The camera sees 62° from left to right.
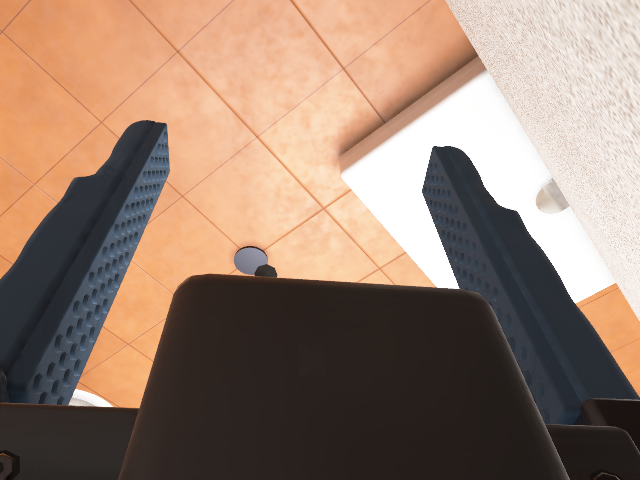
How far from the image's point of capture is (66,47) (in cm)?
145.6

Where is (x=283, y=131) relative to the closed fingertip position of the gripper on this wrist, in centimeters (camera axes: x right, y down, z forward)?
(-10.5, -30.6, 144.8)

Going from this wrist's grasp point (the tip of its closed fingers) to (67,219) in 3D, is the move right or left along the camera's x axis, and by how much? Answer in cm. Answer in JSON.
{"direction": "left", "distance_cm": 4.6}

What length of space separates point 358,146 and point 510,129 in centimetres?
43.8

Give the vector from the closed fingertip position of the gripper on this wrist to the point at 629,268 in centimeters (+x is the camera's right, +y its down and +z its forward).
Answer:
(71.6, 9.1, 104.5)

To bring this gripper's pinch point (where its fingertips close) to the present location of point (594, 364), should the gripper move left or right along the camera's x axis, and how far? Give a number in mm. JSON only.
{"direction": "right", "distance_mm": 53}

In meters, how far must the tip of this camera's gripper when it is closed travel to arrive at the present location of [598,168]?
0.757

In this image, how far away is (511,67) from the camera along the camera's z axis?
0.970 meters

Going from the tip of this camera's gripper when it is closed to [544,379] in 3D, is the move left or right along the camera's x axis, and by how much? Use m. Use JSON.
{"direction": "right", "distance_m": 0.044}

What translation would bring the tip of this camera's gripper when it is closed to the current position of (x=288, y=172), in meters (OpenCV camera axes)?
(-0.095, -0.191, 1.527)

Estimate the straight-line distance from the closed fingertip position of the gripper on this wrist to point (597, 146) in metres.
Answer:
0.655

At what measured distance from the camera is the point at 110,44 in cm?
145.5

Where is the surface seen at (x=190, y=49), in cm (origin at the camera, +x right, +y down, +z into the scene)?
(-36.0, -53.0, 146.9)

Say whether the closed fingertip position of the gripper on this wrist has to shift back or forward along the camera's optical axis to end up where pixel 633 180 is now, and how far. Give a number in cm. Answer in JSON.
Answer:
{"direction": "forward", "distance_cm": 46.0}

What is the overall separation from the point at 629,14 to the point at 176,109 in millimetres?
1393

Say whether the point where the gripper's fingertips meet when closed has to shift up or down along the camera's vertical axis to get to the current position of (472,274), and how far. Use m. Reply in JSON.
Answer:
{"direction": "down", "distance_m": 0.034}

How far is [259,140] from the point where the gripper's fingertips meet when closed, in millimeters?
1500

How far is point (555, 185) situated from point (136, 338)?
1.614m

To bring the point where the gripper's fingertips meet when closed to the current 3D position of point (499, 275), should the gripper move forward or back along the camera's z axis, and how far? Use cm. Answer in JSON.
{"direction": "back", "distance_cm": 5.5}

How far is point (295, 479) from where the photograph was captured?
0.034 m
